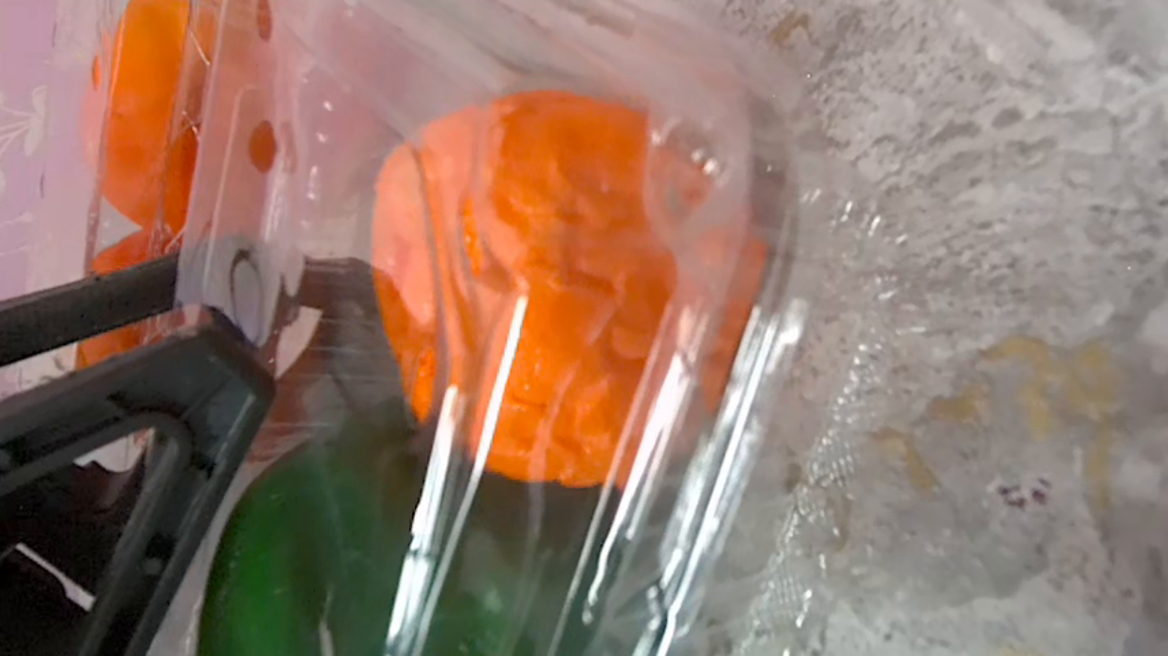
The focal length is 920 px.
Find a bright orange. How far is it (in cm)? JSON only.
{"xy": [517, 191], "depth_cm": 13.1}
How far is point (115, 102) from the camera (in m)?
0.230
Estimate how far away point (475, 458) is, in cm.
13.9
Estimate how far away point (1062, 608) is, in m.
0.117
